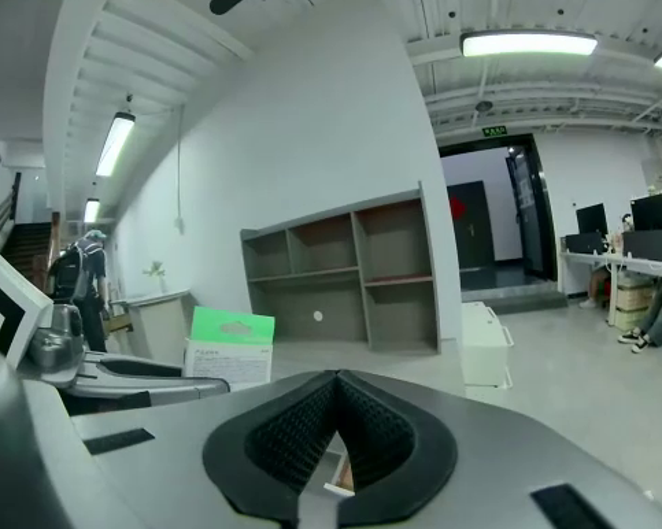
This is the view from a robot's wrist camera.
| the box at <233, 344> depth | 15 centimetres |
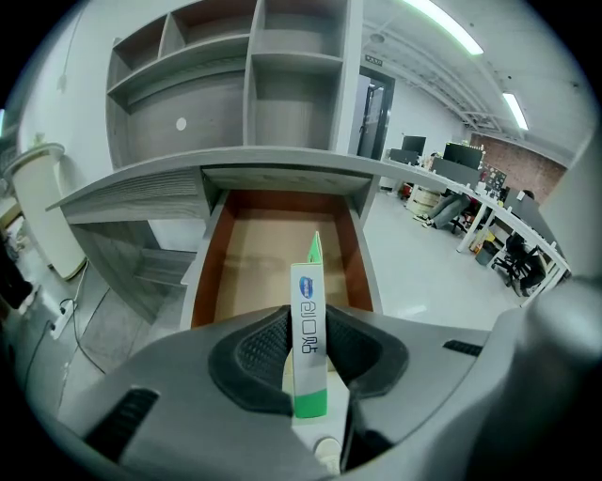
| the small box at <308, 323> depth | 10 centimetres |
